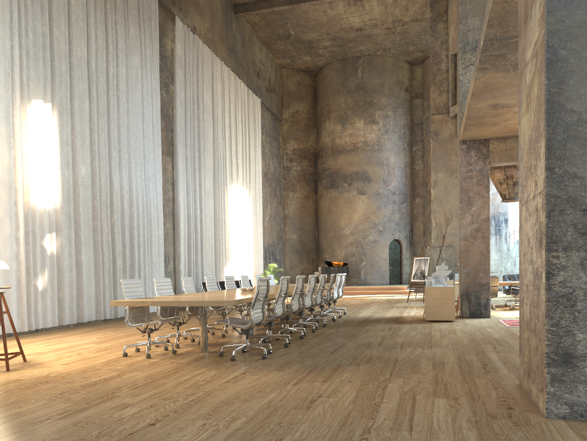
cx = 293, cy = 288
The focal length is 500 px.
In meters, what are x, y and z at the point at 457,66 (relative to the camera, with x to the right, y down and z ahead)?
(3.69, -4.99, 11.32)

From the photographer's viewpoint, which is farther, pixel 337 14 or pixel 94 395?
pixel 337 14

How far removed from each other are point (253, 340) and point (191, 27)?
12.6 m

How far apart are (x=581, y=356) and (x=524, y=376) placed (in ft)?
3.13

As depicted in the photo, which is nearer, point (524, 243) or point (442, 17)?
point (524, 243)

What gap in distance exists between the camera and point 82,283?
1068 cm

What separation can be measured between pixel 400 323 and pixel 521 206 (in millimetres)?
5867

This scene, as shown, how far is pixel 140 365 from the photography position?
19.7 ft

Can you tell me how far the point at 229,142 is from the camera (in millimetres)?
18650

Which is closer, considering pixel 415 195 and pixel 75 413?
pixel 75 413

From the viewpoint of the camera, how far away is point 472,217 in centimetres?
1094

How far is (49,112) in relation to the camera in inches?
387

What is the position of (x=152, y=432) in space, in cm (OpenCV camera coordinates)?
(-97, 98, 346)

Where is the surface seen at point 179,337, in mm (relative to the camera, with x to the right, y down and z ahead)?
(-1743, 749, 7679)

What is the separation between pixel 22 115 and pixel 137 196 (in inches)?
149

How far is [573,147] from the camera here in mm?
3509

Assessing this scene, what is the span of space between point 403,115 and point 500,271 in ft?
29.8

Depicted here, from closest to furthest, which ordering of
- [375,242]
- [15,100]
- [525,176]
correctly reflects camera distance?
[525,176]
[15,100]
[375,242]

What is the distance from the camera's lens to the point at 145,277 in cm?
1313

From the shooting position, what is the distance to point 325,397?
434 centimetres

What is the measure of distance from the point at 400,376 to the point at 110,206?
355 inches

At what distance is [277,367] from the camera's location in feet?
18.8

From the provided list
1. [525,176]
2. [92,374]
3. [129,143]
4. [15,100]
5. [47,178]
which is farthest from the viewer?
[129,143]
